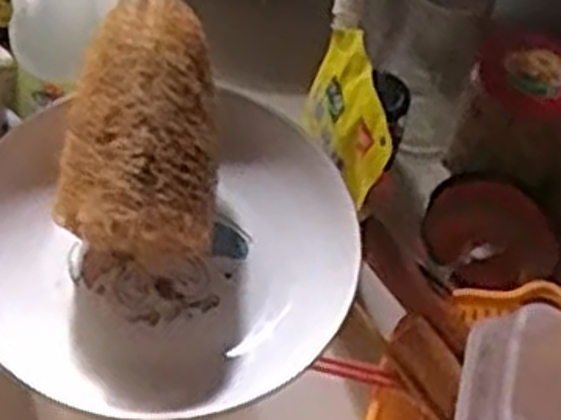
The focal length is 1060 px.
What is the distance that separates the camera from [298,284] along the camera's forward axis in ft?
1.757

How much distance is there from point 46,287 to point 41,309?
1.6 cm

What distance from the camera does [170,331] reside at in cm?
52.5

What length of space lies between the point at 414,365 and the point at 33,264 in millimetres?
282

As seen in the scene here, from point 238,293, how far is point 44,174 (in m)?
0.120

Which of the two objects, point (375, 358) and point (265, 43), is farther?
point (265, 43)

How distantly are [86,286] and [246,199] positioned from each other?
0.311ft

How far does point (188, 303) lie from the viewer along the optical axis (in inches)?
20.99

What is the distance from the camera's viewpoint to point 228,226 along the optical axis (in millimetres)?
553

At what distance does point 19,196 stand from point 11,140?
31mm

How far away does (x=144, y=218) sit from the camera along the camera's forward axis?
0.483 meters

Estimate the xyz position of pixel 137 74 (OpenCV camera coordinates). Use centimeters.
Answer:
(-6.9, -6.5, 50.5)

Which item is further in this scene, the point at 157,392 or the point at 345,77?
the point at 345,77

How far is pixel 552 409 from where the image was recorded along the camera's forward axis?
0.627 meters

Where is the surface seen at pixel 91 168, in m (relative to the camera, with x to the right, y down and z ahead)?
(-0.088, -0.019, 0.492)

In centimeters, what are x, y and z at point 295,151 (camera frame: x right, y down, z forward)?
(0.8, -3.1, 56.2)

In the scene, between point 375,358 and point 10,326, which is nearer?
point 10,326

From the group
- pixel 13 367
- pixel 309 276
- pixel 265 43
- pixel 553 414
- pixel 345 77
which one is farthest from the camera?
pixel 265 43

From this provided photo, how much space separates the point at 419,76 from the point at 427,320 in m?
0.261

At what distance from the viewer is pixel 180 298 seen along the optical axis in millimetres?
533

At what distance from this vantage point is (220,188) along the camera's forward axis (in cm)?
55.8

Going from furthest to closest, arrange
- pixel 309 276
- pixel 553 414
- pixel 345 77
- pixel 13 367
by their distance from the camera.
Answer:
pixel 345 77 → pixel 553 414 → pixel 309 276 → pixel 13 367

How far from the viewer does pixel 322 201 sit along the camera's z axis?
0.554m
